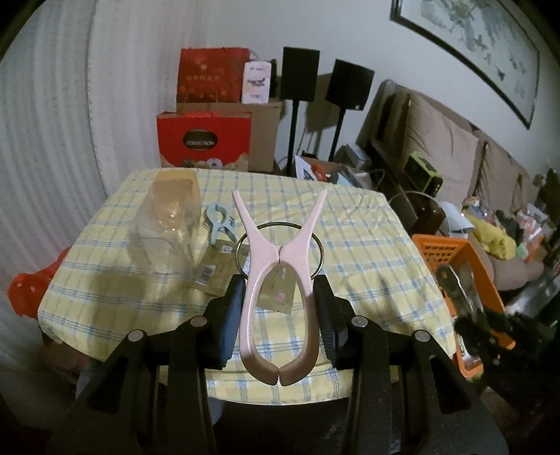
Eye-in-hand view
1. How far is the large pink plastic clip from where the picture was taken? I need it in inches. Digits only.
10.3
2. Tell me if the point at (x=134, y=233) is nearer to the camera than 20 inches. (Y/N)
Y.
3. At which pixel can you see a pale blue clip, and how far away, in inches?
(x=219, y=222), 12.7 inches
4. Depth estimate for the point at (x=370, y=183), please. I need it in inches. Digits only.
32.6
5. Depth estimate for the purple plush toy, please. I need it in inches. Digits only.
Purple plush toy not visible.
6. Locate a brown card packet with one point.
(x=213, y=269)
